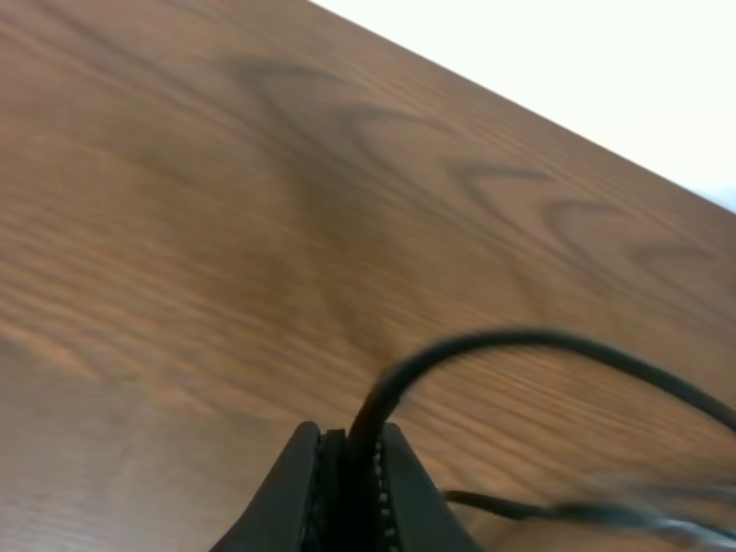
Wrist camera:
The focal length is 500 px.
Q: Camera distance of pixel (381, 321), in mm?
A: The camera is separated from pixel (381, 321) by 369 millimetres.
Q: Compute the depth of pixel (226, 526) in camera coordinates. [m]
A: From where the picture was taken, pixel (226, 526) is about 0.294 metres away.
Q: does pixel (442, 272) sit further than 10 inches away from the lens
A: yep
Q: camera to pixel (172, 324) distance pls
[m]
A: The range from the camera to pixel (172, 324) is 0.316 metres.
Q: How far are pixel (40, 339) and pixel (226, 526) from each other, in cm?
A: Going straight from pixel (40, 339) to pixel (226, 526) covers 15.7 centimetres.
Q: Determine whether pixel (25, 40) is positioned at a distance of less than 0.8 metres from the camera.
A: yep
